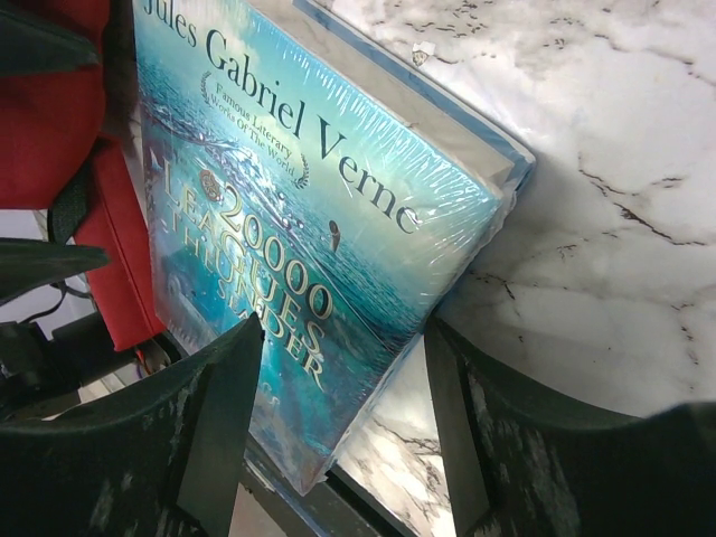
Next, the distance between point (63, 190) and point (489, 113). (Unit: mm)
263
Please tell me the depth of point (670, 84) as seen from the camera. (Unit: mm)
83
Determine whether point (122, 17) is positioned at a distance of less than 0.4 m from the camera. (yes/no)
Yes
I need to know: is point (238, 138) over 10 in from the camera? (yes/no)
No
